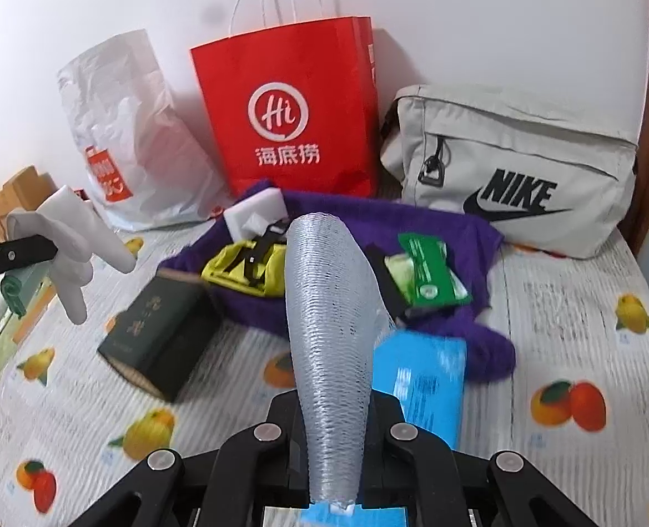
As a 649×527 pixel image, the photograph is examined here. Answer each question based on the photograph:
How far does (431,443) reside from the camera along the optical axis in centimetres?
7.1

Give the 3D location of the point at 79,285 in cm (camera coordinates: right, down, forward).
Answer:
(-16.1, 1.3, 18.3)

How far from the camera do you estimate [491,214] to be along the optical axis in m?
0.380

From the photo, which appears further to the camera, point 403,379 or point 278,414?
point 403,379

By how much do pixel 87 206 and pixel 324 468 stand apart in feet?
0.756

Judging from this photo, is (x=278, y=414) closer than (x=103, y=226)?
Yes

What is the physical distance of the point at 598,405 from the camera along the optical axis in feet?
0.717

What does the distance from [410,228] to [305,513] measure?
0.349 metres

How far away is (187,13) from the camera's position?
44.1cm

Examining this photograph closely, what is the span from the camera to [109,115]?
1.260ft

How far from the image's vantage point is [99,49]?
31.6 cm

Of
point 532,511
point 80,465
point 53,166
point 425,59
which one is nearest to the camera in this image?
point 532,511

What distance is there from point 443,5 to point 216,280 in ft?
1.622

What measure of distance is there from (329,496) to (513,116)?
0.415m

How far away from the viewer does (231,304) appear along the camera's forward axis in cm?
34.5

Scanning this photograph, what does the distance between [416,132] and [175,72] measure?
451 mm

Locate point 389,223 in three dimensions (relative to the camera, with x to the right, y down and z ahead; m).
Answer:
(0.085, -0.053, 0.440)

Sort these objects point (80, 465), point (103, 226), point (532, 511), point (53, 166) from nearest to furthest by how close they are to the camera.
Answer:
point (532, 511)
point (103, 226)
point (80, 465)
point (53, 166)

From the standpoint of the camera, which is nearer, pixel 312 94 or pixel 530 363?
pixel 530 363

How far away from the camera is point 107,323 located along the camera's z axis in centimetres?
38.8

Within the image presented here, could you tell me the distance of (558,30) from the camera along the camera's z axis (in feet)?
1.095

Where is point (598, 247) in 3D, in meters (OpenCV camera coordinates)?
(0.366, -0.026, 0.349)

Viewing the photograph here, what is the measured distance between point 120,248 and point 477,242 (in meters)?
0.352
